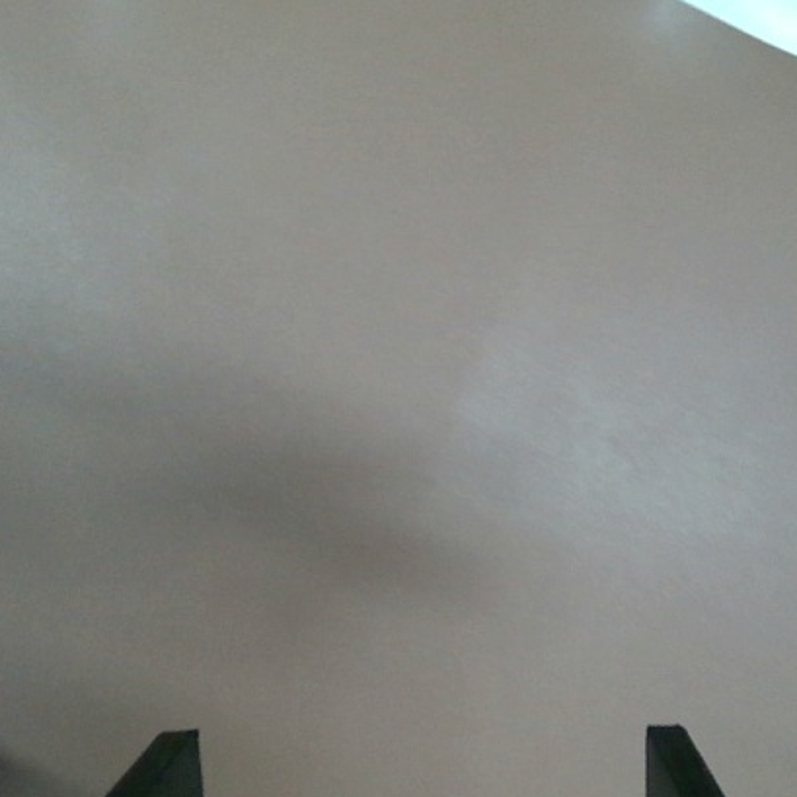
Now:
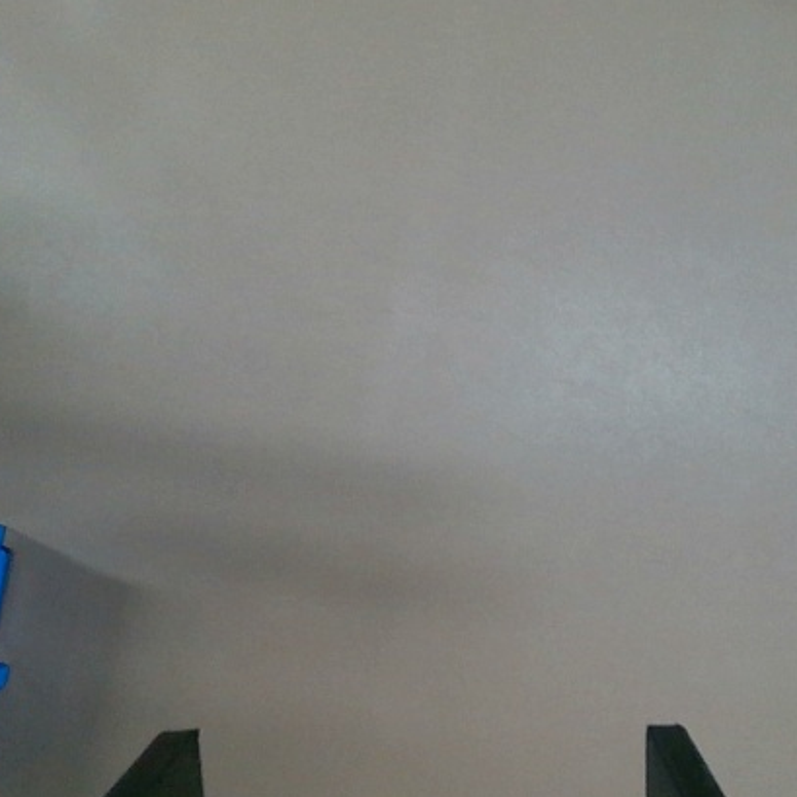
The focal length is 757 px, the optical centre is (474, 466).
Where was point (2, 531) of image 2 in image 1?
out of view
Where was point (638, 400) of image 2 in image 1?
[722, 651]
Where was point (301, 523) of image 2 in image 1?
[258, 726]
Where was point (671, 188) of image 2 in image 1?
out of view
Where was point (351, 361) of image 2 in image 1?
[366, 532]
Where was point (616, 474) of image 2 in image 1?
hidden
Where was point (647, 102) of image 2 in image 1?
out of view
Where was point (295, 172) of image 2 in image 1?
[340, 277]
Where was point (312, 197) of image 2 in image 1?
[356, 314]
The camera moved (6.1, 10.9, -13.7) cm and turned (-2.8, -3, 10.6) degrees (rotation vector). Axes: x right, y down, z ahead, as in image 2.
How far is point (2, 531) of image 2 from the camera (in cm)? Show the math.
Same point in image 1: out of view, so can't triangulate
Depth ≈ 61.5 cm
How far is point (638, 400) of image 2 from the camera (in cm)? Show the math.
Same point in image 1: (722, 651)
Lens distortion: small
With the camera's turn undone = (722, 651) rotated by (2.8, 3, -10.6) degrees = (791, 563)
Parallax in y = 563 - 400 = 163 px
Pixels from centre = 563 - 466 = 97 px
Depth = (focal length · move down - pixels from centre · move ahead) / parallax = (757 · 10.9 - 97 · (-13.7)) / 163 = (8251.3 - (-1328.9)) / 163 = 9580.2 / 163 = 58.8 cm
